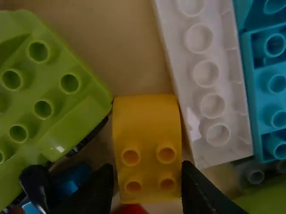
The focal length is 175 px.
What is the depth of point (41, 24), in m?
0.07
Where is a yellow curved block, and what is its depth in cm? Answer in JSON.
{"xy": [147, 117], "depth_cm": 8.1}
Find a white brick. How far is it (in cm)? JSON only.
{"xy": [208, 85], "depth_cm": 8.1}
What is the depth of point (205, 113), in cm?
8.5
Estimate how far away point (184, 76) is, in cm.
8.2
